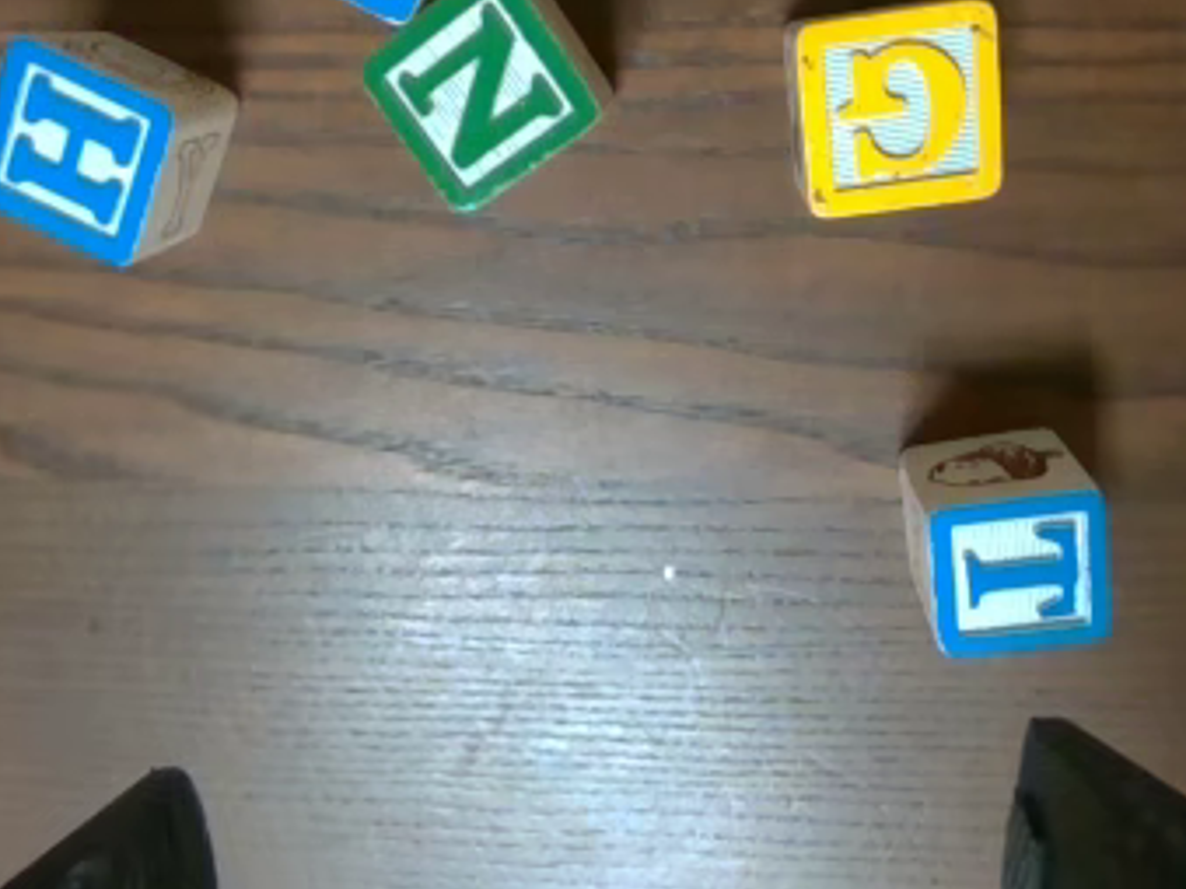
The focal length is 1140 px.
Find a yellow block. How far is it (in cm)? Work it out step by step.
Location: (893, 78)
Edge pixels: (798, 120), (1000, 99)
Apparent span = √((1000 - 798)² + (120 - 99)²) = 203 px
Real span ≈ 3.1 cm
Distance from the camera = focal length × real span / apparent span = 1140 × 3.1 / 203 = 17.4 cm
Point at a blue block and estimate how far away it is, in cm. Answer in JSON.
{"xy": [78, 127], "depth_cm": 18.9}
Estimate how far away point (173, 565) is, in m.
0.252
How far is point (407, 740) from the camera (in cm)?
26.2
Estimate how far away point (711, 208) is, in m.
0.213
